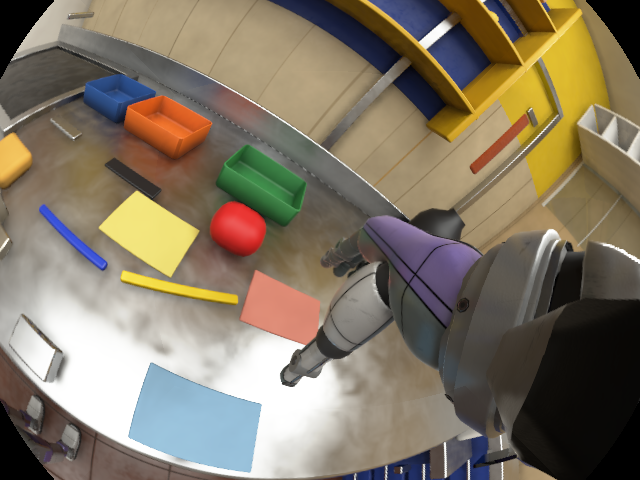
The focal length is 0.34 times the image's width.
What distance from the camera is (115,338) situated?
130mm

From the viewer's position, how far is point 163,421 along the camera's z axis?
0.367ft

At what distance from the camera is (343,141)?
0.95 m

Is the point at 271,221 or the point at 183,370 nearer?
the point at 183,370

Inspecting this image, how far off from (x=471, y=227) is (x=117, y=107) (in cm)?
174.4

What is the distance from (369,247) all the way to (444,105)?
1.07 m

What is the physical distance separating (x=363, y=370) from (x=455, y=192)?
1156mm

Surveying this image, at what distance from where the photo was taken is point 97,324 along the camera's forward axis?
122 millimetres

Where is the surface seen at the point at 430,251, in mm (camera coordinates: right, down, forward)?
(38, 4, 68)

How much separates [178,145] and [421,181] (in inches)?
43.75

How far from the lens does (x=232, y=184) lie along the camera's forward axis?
1.126 ft

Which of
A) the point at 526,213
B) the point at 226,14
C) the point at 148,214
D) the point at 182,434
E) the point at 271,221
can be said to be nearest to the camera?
the point at 182,434

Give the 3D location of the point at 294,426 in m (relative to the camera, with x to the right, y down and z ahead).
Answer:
(-0.031, 0.225, 0.191)

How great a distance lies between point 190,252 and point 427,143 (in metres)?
1.09

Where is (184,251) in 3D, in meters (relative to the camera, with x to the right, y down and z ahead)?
(-0.176, 0.015, 0.241)

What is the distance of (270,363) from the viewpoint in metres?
0.23

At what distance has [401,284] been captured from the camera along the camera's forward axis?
7.0 cm

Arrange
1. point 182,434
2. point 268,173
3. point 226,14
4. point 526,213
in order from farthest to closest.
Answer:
point 526,213 → point 226,14 → point 268,173 → point 182,434

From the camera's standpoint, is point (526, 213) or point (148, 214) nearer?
point (148, 214)

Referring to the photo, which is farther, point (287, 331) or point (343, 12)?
point (343, 12)

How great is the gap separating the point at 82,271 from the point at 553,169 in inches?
82.16

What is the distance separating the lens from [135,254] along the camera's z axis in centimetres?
19.1

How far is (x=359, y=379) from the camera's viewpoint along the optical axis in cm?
29.4
